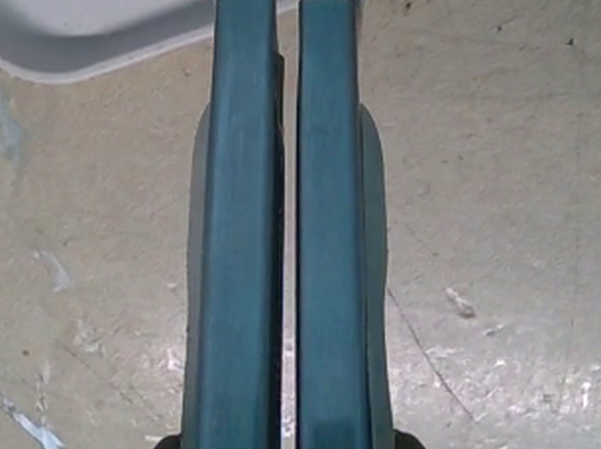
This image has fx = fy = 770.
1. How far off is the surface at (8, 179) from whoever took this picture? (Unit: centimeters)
22.3 centimetres
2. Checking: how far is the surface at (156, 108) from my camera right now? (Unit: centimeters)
20.2 centimetres
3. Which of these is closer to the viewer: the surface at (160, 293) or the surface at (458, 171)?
The surface at (458, 171)
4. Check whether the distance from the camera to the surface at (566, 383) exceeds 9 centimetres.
Yes
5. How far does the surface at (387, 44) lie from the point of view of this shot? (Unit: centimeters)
17.9 centimetres
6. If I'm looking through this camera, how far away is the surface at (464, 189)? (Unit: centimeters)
18.4 centimetres
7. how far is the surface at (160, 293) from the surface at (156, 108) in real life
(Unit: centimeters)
5.3 centimetres
